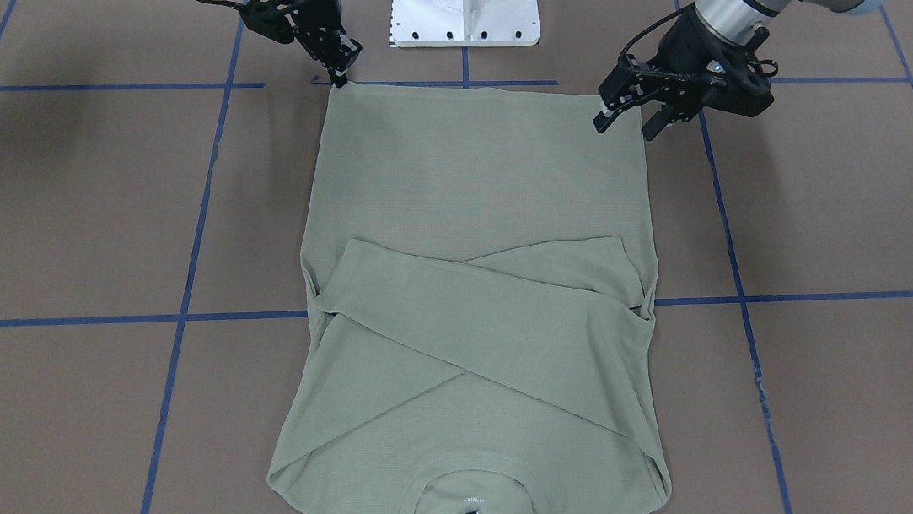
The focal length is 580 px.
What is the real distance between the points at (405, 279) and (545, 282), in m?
0.202
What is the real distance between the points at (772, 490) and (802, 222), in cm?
40.6
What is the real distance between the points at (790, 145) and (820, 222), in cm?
14.3
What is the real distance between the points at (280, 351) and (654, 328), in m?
0.519
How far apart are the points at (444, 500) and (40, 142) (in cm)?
83.5
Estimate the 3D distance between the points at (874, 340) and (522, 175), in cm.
57.2
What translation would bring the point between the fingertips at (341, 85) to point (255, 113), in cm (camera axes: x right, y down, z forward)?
-14.2, 4.6, 0.0
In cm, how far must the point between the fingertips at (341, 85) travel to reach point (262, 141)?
15.4
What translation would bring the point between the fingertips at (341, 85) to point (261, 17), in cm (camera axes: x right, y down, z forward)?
-5.5, -4.7, -17.8
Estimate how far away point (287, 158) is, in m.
0.921
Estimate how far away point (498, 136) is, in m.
0.955
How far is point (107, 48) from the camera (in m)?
0.999
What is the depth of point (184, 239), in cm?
85.6
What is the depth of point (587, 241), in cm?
87.7
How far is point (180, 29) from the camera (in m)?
1.020
